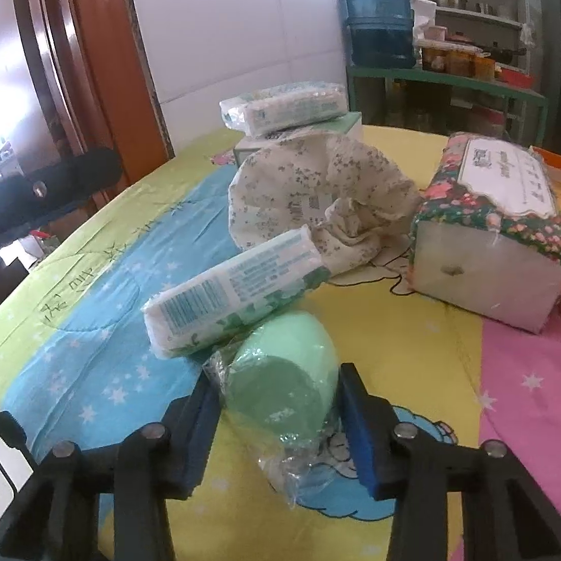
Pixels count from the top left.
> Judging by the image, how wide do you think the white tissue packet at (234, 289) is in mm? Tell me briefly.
Just about 27 mm.
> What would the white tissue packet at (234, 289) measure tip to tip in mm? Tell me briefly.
I'd say 78 mm.
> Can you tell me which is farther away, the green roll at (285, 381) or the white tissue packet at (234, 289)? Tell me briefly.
The white tissue packet is deeper.
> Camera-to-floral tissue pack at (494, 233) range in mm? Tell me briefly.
It's roughly 113 mm from the lens.
